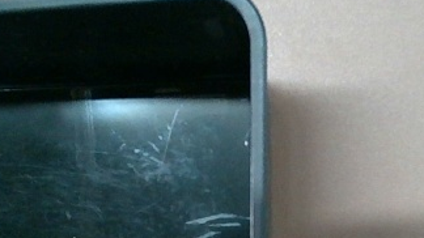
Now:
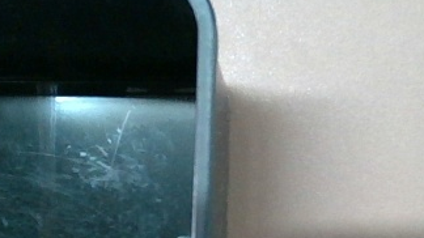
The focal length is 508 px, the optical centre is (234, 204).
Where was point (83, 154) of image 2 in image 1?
[136, 151]
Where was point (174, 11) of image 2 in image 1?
[226, 23]
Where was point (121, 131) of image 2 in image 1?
[170, 128]
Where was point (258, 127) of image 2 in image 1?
[297, 119]
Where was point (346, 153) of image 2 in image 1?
[380, 140]
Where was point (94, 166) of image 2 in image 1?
[148, 161]
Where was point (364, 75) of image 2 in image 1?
[395, 66]
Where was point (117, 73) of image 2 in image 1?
[166, 75]
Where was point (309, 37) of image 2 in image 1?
[342, 32]
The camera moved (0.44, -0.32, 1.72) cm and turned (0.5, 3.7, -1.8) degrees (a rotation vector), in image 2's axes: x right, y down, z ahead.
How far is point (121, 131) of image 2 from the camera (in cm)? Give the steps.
In image 1: (170, 128)
Lens distortion: small
Corrected for the turn = (170, 128) rotated by (-0.5, -3.7, 1.8) degrees = (139, 129)
Shift in x = 139 − 121 = 18 px
Pixels from centre = 139 − 234 = -95 px
Depth = (focal length × move right − pixels from centre × move ahead) / shift = (508 × 0.44 − (-95) × 1.72) / 18 = (223.52 − (-163.4)) / 18 = 386.92 / 18 = 21.5 cm
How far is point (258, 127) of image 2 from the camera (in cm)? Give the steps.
In image 1: (297, 119)
Lens distortion: small
Corrected for the turn = (297, 119) rotated by (-0.5, -3.7, 1.8) degrees = (266, 126)
Shift in x = 266 − 258 = 8 px, too small to triangulate
Depth by eye ≈ 20.7 cm
